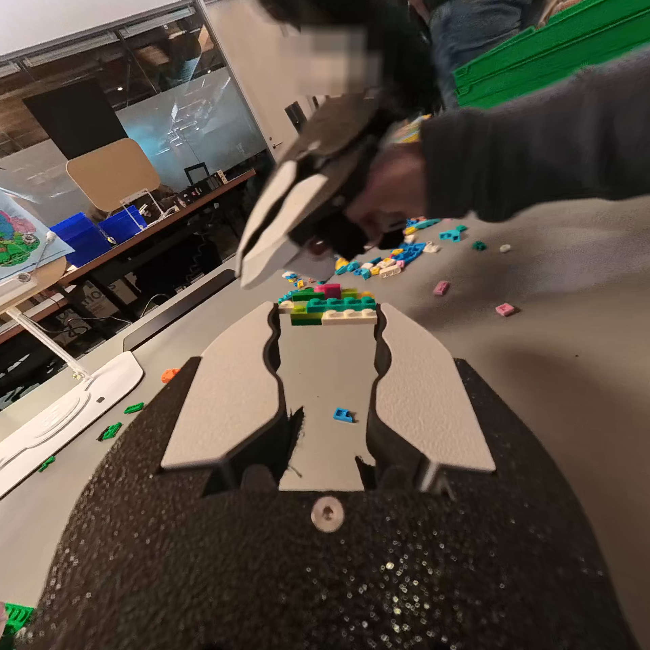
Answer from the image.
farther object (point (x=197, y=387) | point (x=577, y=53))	Point (x=577, y=53).
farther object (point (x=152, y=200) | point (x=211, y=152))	Point (x=211, y=152).
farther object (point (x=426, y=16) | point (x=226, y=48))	Point (x=226, y=48).
